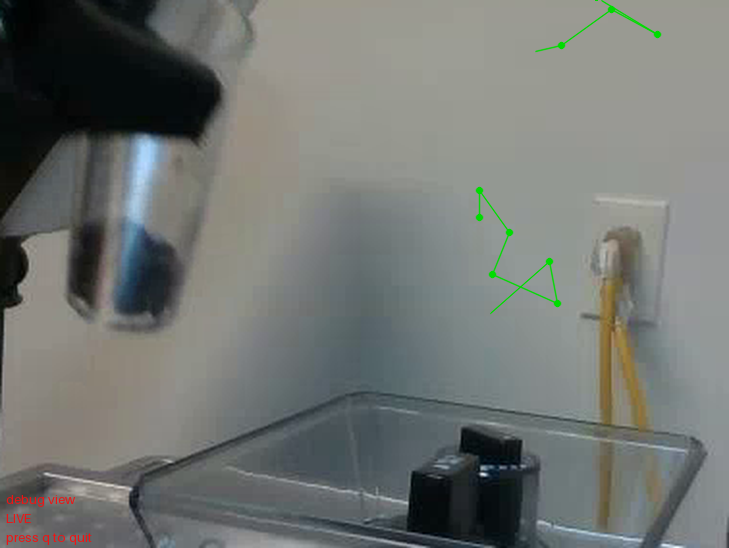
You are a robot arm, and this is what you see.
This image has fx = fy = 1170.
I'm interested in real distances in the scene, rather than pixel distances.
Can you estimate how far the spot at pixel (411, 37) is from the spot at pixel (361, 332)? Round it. The distance from the spot at pixel (361, 332) to the spot at pixel (411, 37) is 31 centimeters.
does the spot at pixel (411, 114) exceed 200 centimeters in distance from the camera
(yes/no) No
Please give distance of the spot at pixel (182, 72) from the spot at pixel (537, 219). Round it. Measured point to point, the spot at pixel (182, 72) and the spot at pixel (537, 219) are 87 centimeters apart.
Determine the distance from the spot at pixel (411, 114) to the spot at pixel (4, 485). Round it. The direct distance between the spot at pixel (411, 114) and the spot at pixel (4, 485) works out to 82 centimeters.
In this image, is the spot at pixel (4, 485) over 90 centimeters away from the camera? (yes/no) No
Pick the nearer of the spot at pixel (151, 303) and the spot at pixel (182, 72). Looking at the spot at pixel (151, 303) and the spot at pixel (182, 72), what sits nearer the lens is the spot at pixel (182, 72).
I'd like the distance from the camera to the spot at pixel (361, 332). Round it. Along the camera's viewing axis, the spot at pixel (361, 332) is 128 centimeters out.
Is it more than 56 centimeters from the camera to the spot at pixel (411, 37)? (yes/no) Yes
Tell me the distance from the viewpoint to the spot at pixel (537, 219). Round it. The z-distance from the camera to the spot at pixel (537, 219) is 119 centimeters.
